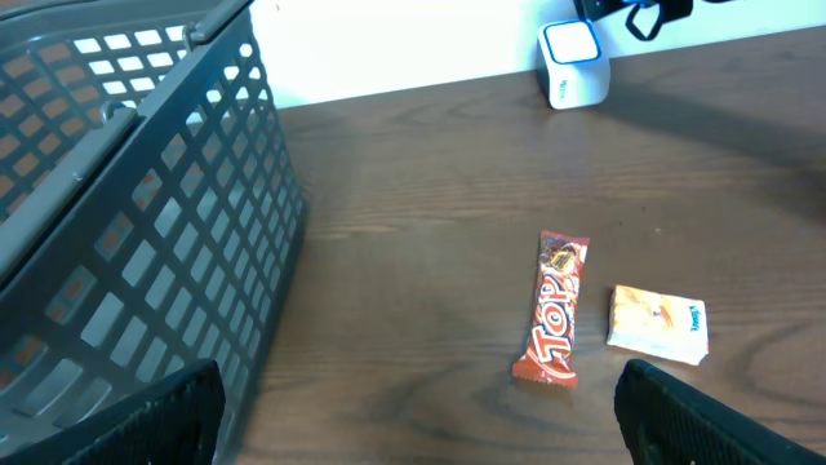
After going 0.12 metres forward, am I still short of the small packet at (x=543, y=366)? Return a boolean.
True
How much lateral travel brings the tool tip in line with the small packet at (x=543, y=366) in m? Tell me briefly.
0.111 metres to the right, approximately.
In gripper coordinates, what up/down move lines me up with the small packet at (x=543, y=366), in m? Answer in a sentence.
Move 0.191 metres down.
